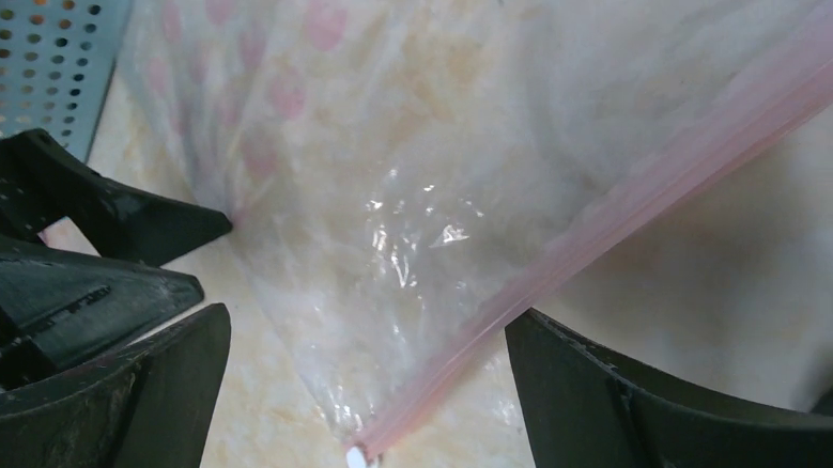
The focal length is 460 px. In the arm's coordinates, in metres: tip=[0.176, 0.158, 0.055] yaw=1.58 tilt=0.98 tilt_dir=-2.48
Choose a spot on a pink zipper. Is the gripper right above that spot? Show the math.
Pink zipper: at (777, 93)
Spot straight below the gripper: (450, 286)
Gap right in the picture ≈ 0.094 m
Gap up in the picture ≈ 0.064 m
Picture right, in the arm's axes = (cos(yaw), sin(yaw)) = (cos(1.58), sin(1.58)) = (-0.009, 1.000)
Picture up, in the arm's axes = (-sin(yaw), cos(yaw)) = (-1.000, -0.009)
Move = gap right * picture right + gap up * picture up = 0.094 * (-0.009, 1.000) + 0.064 * (-1.000, -0.009) = (-0.065, 0.093) m
Target = tip + move = (0.176, 0.158) + (-0.065, 0.093) = (0.111, 0.251) m
Length of the move = sqrt((-0.065)^2 + 0.093^2) = 0.113 m
Lined up (within 0.02 m)? 0.113 >= 0.02, so no
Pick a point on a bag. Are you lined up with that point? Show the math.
Bag: at (406, 127)
Spot straight below the gripper: (450, 286)
Gap right in the picture ≈ -0.021 m
Gap up in the picture ≈ 0.063 m
Picture right, in the arm's axes = (cos(yaw), sin(yaw)) = (cos(1.58), sin(1.58)) = (-0.009, 1.000)
Picture up, in the arm's axes = (-sin(yaw), cos(yaw)) = (-1.000, -0.009)
Move = gap right * picture right + gap up * picture up = -0.021 * (-0.009, 1.000) + 0.063 * (-1.000, -0.009) = (-0.063, -0.022) m
Target = tip + move = (0.176, 0.158) + (-0.063, -0.022) = (0.113, 0.136) m
Length of the move = sqrt((-0.063)^2 + (-0.022)^2) = 0.067 m
Lined up (within 0.02 m)? 0.067 >= 0.02, so no
